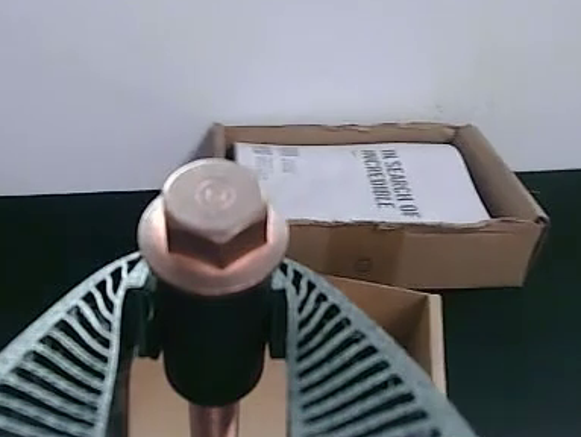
<question>Which has the larger distance to the camera, pixel [423, 125] or pixel [531, 399]?</question>
<answer>pixel [423, 125]</answer>
<question>Between pixel [316, 290] and pixel [466, 210], what's closest to the camera?</question>
<answer>pixel [316, 290]</answer>
<question>depth from camera for pixel [337, 82]
(Unit: m)</question>
<answer>around 0.458 meters</answer>
<question>What's the front-to-back distance from pixel [211, 351] to pixel [571, 413], relative to the camera, in m?</question>
<answer>around 0.239 meters</answer>
<question>Could you tell me how far apart pixel [423, 125] and pixel [466, 210] really are, in m?</question>
<answer>around 0.087 meters</answer>
<question>Give the 3D distance separating pixel [337, 82] and pixel [571, 413]. (Unit: m)</question>
<answer>around 0.233 meters</answer>
